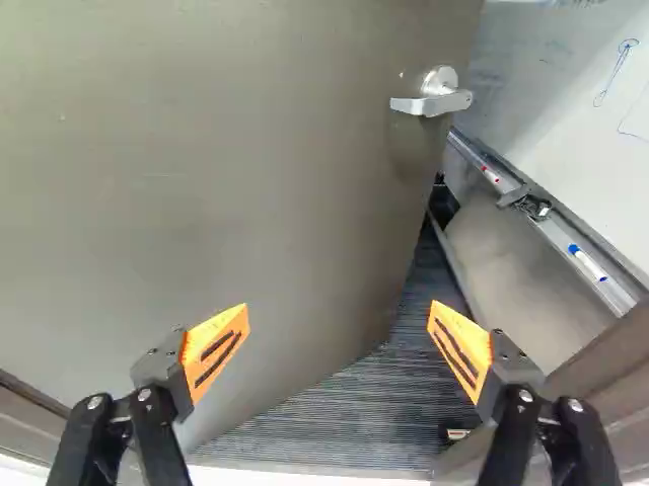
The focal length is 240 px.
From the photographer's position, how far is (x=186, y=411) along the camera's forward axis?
0.12 meters

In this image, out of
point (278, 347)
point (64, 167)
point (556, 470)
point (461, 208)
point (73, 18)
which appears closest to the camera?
point (556, 470)

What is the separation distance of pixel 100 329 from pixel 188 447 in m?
0.65

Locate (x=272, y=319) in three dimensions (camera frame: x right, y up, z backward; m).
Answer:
(-0.160, -0.175, -0.635)

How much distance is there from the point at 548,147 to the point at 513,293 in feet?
1.98

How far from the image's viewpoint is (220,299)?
516 millimetres

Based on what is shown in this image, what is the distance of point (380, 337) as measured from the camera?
106.1 cm

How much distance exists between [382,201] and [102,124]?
49.1cm

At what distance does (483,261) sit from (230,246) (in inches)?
51.28

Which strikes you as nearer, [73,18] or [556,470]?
[556,470]

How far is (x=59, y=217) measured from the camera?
1.007ft

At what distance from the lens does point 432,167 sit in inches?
22.89

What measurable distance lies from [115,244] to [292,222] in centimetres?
28.2

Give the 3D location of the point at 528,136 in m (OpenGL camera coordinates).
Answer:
(0.691, 0.414, -0.838)

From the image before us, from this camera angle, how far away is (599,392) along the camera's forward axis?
0.27 meters

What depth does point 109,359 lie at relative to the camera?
472 mm

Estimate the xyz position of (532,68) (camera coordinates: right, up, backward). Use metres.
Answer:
(0.692, 0.641, -0.810)

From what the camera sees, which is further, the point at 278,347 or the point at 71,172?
the point at 278,347

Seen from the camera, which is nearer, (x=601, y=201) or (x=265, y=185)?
(x=265, y=185)

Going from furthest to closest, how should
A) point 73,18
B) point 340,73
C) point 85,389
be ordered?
point 85,389, point 340,73, point 73,18

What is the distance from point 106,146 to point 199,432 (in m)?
0.89

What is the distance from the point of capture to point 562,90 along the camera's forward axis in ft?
2.28

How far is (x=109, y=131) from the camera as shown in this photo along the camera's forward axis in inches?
11.20
